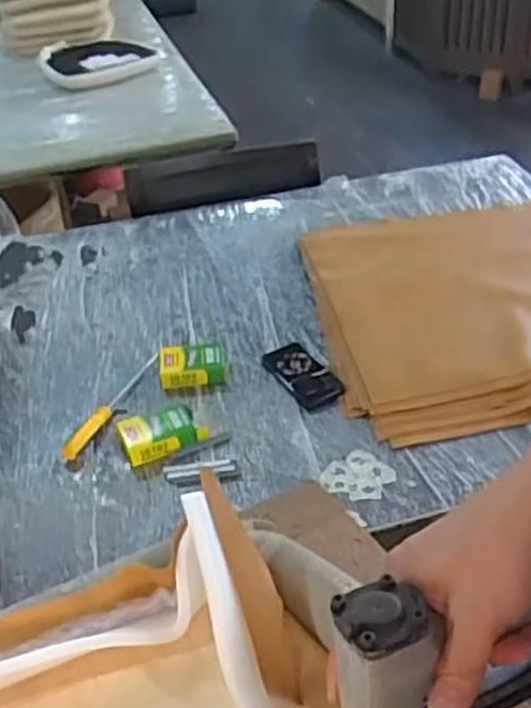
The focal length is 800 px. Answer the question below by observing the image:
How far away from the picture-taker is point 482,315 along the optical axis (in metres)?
1.467

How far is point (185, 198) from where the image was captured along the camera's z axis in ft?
6.586

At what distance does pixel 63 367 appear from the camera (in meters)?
1.457

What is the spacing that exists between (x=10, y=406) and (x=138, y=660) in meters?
0.852

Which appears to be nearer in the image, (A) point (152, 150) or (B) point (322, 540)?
(B) point (322, 540)

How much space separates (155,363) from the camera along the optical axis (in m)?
1.412

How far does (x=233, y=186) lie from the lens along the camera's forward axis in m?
2.050

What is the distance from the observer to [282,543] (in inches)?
25.12

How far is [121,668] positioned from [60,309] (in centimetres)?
114.9

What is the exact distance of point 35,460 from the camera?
4.190ft

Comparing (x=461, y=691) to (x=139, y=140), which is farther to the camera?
(x=139, y=140)

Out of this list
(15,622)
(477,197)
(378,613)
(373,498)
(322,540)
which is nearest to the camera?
(378,613)

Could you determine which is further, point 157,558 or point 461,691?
point 157,558

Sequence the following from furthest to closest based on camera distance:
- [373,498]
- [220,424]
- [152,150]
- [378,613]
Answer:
[152,150] > [220,424] > [373,498] > [378,613]

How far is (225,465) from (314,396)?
0.674 feet

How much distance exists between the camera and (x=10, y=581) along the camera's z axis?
1.077 m

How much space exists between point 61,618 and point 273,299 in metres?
1.052

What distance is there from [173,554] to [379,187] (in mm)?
1467

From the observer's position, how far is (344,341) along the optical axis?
142.9 centimetres

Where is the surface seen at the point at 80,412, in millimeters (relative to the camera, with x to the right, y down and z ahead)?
(-311, 101, 1369)

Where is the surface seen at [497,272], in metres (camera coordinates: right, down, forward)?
(0.460, -0.161, 1.569)

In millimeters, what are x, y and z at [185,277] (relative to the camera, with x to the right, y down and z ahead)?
(-165, -157, 1667)

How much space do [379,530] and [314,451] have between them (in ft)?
0.595
